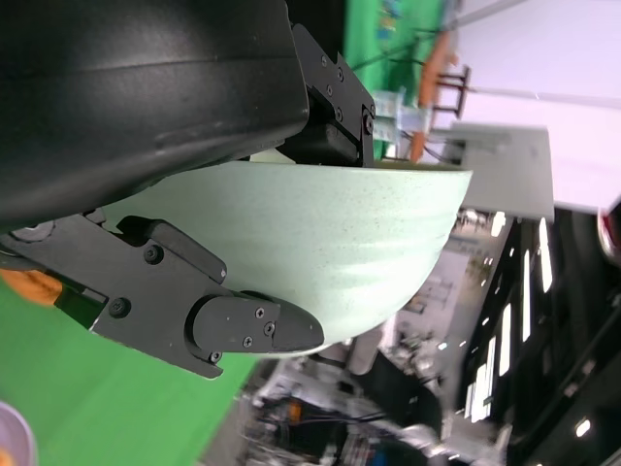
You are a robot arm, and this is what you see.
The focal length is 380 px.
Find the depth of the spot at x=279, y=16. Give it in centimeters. 8.5 centimeters
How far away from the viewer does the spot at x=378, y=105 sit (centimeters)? 79.5 centimeters
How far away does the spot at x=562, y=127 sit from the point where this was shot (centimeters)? 151.1 centimeters
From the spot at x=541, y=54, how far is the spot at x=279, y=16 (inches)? 65.5 inches
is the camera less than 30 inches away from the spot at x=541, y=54 no
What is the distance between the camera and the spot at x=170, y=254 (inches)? 3.7 inches
